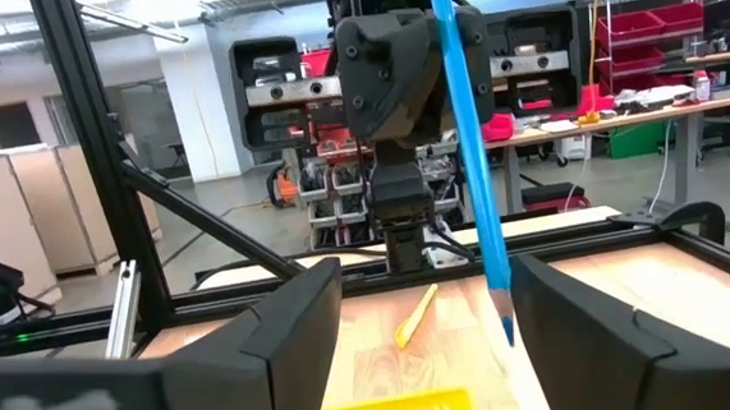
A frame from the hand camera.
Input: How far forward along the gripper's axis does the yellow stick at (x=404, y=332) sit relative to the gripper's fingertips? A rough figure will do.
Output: 11 inches ahead.
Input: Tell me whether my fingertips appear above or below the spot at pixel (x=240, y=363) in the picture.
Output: The fingertips appear above the spot at pixel (x=240, y=363) in the picture.
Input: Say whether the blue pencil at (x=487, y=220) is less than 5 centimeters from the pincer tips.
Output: yes
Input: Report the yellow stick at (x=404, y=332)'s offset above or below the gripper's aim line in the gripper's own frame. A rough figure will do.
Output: Go 10 inches down.
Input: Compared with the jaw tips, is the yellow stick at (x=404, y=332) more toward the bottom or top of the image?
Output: The yellow stick at (x=404, y=332) is nearer the bottom of the image than the jaw tips.
